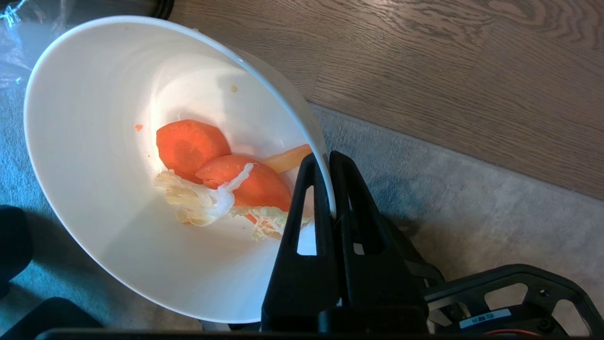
A straight line from the dish located at (117, 226) to the scraps located at (222, 184) would be 55 millimeters long.
A straight line from the point at (417, 107) to the point at (134, 273) would be 638 millimeters long.
A straight line from the point at (451, 206) to the point at (528, 182) would be 172 millimeters long.
A straight line from the point at (184, 59) to the point at (153, 210) would be 73 millimeters long.
As far as I can tell, the scraps located at (222, 184) are 124 millimeters from the camera.
Of the point at (451, 206) and the point at (184, 59), the shallower in depth is the point at (184, 59).
Weighing the dish located at (117, 226) against the point at (400, 81) for camera distance, the nearer is the dish located at (117, 226).
The point at (417, 107) is at a depth of 655 millimeters.
